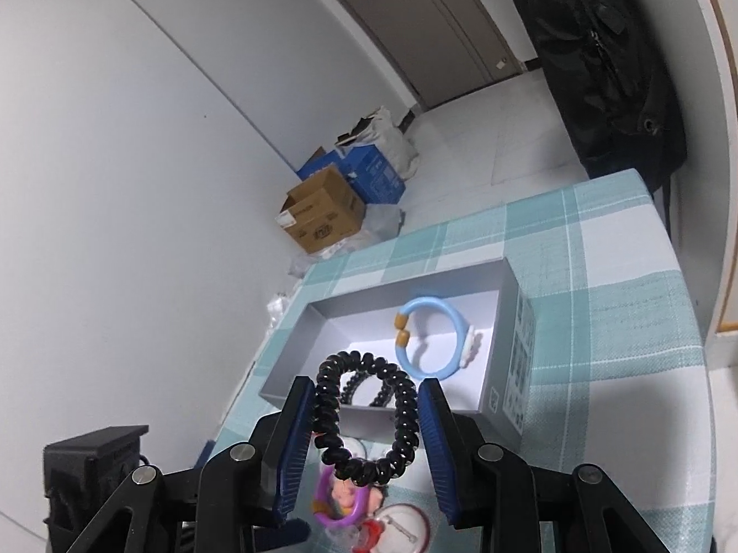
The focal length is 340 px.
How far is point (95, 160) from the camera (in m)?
0.760
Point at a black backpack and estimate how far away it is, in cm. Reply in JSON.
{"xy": [611, 88], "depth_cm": 25.1}
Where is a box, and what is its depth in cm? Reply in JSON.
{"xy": [320, 212], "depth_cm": 117.8}
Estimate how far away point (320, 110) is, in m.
1.581
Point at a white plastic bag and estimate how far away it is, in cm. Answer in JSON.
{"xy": [381, 132], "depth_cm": 145.0}
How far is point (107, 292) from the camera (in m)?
0.801
